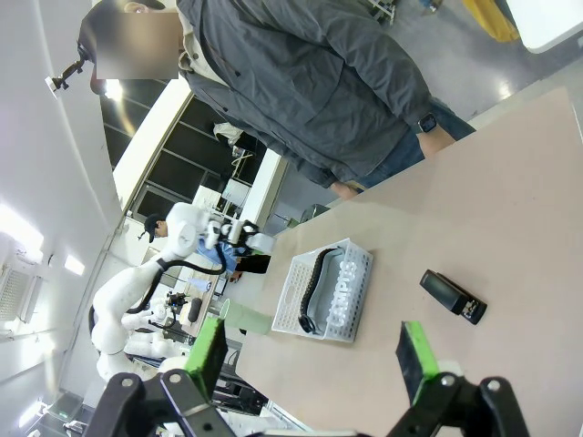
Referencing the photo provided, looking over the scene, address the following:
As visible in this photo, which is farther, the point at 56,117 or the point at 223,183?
the point at 223,183

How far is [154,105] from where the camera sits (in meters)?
4.97

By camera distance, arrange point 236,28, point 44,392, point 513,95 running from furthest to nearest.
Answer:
1. point 44,392
2. point 513,95
3. point 236,28

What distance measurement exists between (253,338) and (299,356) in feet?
1.30

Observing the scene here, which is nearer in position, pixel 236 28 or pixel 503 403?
pixel 503 403

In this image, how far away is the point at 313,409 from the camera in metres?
0.64

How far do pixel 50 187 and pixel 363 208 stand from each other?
286.9cm

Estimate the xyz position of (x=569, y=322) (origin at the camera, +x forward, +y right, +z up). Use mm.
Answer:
(260, 308, -109)

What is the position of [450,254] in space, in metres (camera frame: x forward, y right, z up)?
(0.489, 0.255, -0.048)

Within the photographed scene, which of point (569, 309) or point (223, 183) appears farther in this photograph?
point (223, 183)

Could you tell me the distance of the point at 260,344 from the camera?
107.4 centimetres

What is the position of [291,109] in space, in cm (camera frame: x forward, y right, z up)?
(71.1, -0.2, 25.8)

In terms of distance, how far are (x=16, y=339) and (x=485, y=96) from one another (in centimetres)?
428.9

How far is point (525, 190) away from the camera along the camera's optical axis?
0.39 meters

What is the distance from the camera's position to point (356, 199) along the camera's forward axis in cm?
88.0

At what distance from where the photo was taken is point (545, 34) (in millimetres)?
407

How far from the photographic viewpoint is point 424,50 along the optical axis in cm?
255.7

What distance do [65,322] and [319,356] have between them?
14.095 ft

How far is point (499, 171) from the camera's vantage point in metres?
0.45

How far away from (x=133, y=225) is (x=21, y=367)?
120.09 inches

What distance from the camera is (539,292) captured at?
12.42 inches

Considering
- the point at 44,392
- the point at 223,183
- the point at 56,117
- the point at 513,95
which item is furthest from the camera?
the point at 223,183

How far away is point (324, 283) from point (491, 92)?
1.72 metres
